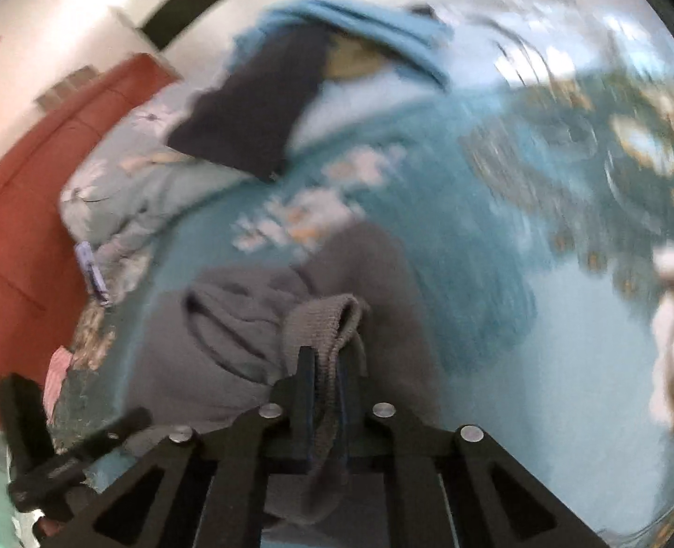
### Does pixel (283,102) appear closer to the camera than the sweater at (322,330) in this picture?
no

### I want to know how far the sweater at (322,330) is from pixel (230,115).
34.1 cm

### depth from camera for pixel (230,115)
32.5 cm

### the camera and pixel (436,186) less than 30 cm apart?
yes

